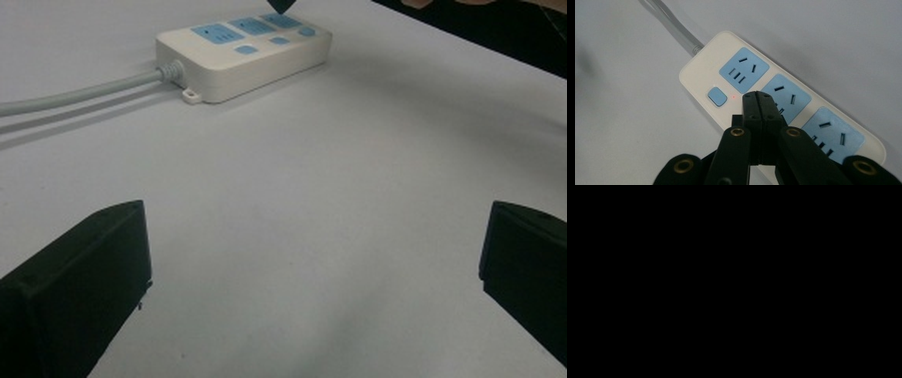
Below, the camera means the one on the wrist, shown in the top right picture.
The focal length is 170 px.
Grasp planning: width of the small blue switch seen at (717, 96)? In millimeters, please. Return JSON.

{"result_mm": 11}

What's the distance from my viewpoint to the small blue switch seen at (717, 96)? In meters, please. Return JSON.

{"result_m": 0.145}

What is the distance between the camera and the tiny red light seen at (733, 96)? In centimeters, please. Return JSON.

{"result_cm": 14.1}

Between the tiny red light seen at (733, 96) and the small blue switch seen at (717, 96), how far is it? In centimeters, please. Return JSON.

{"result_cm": 1.5}

